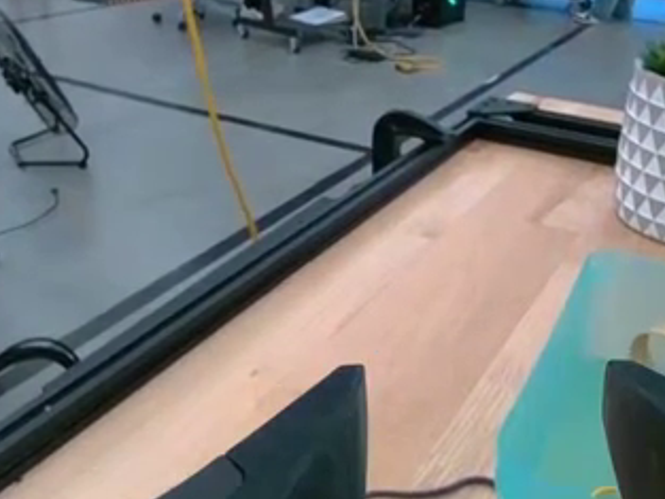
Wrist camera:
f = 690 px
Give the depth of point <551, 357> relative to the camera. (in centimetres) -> roughly 32.0 centimetres
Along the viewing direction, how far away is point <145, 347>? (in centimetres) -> roughly 40.1 centimetres
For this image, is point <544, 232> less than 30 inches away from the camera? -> yep
